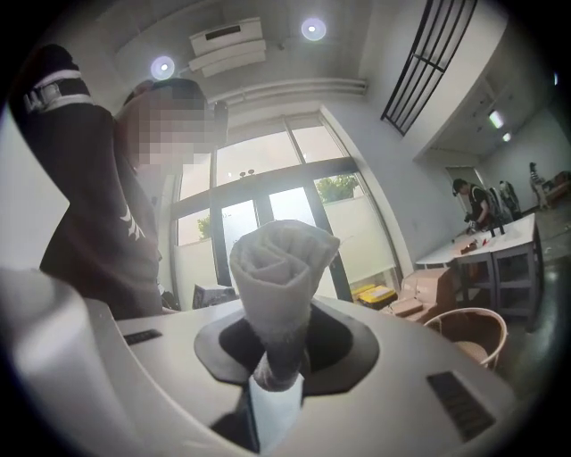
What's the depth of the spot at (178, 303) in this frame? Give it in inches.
67.9 inches, roughly.

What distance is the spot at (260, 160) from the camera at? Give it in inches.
Looks like 93.4 inches.

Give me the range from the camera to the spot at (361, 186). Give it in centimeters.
Maybe 217.2 centimeters.

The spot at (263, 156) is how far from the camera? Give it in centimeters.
The camera is 239.7 centimeters from the spot at (263, 156).

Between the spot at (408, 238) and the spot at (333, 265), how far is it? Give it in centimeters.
Looks like 116.9 centimeters.

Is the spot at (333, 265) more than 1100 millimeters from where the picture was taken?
yep

